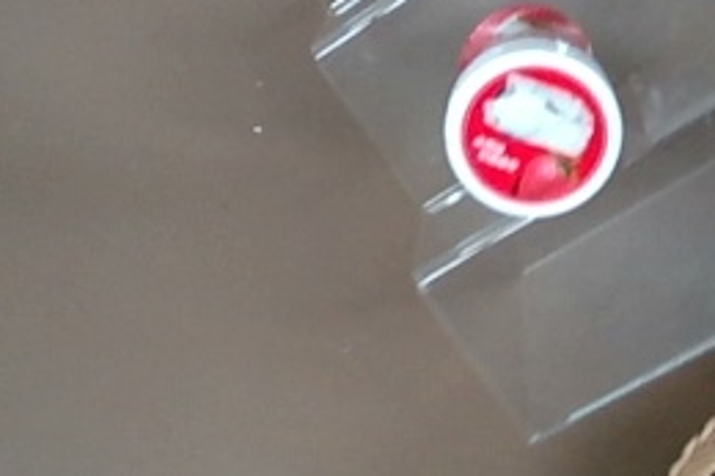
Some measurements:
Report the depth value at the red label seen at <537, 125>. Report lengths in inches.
12.8 inches
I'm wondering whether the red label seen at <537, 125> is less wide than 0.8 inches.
nope
